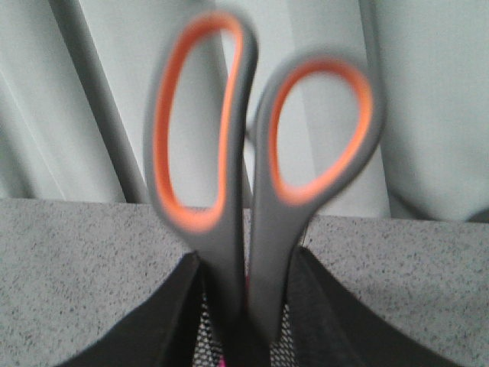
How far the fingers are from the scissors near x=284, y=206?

1.1 in.

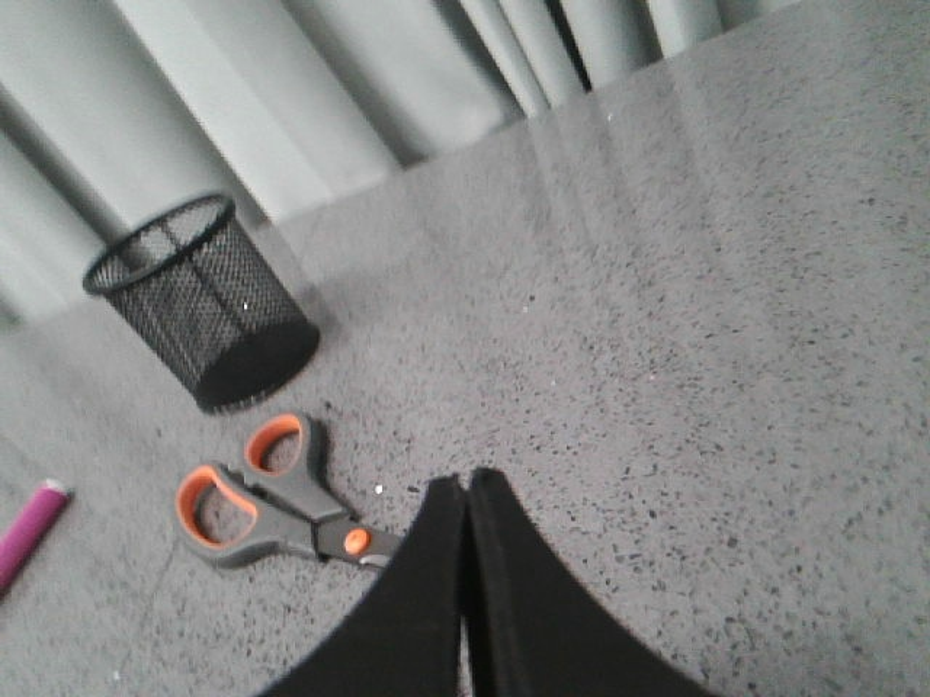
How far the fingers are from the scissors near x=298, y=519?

7.7 in.

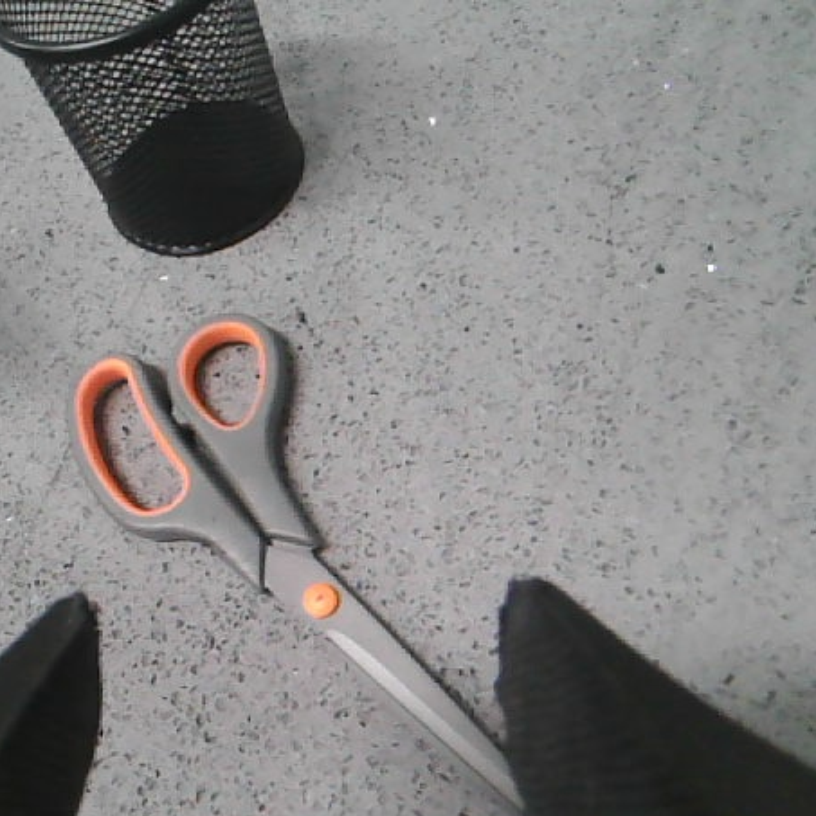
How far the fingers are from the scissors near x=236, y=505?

6.1 in.

